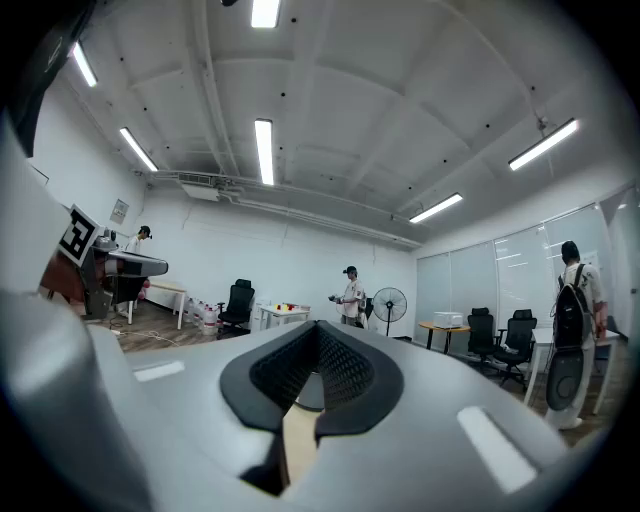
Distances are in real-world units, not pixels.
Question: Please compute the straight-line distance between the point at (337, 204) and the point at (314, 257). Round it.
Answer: 1.7 m

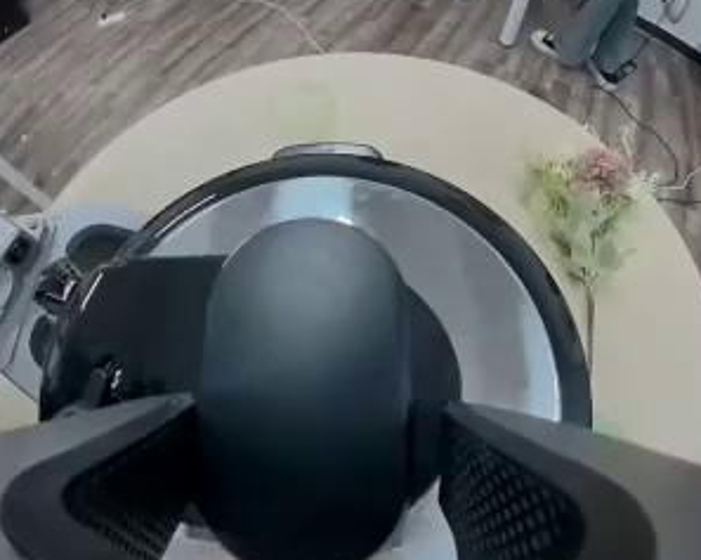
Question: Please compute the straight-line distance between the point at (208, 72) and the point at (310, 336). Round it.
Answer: 1.9 m

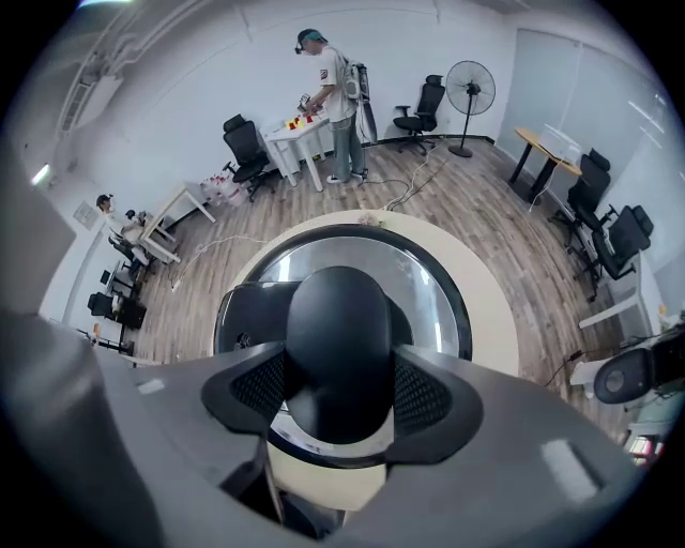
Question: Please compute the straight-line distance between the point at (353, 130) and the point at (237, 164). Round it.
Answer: 2.0 m

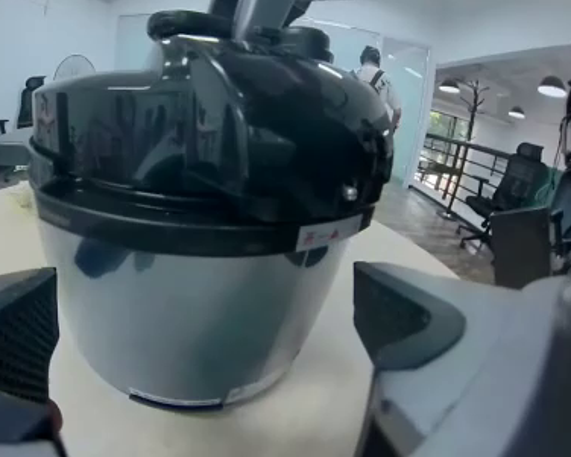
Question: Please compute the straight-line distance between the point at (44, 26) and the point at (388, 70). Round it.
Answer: 5.2 m

